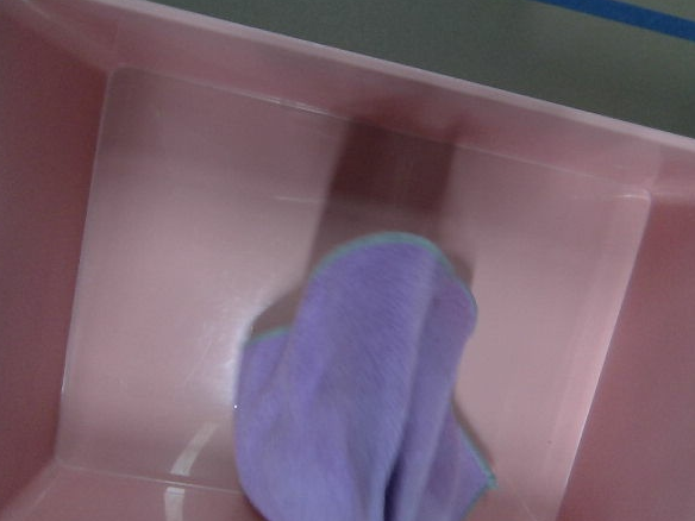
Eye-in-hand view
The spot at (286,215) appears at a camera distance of 11.6 inches.
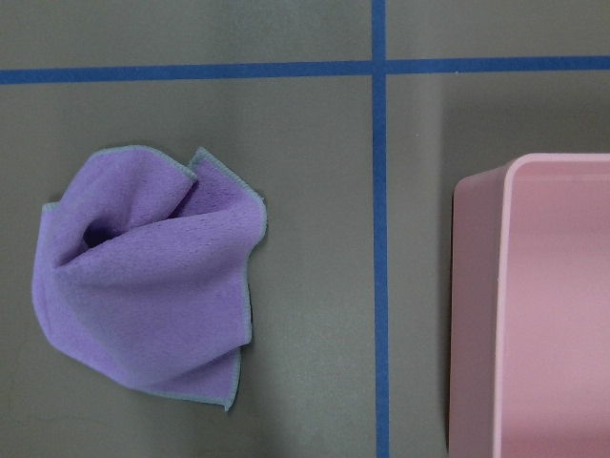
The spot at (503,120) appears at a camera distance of 12.7 inches.
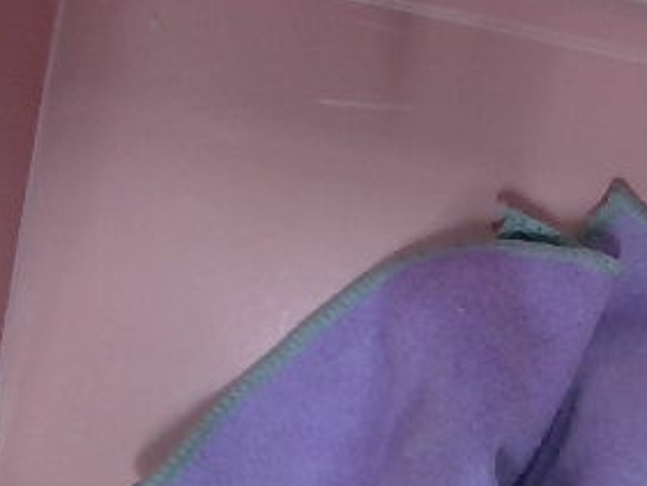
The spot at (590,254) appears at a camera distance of 12.0 inches.
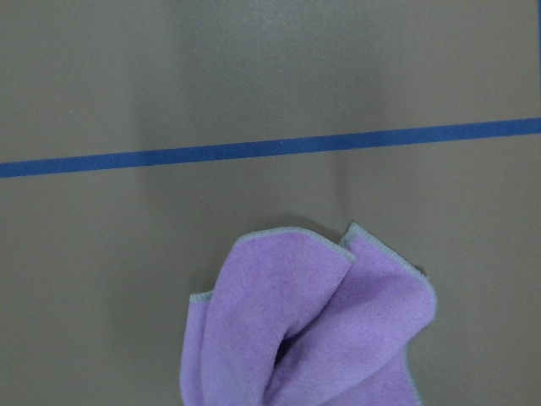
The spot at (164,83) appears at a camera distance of 10.2 inches.
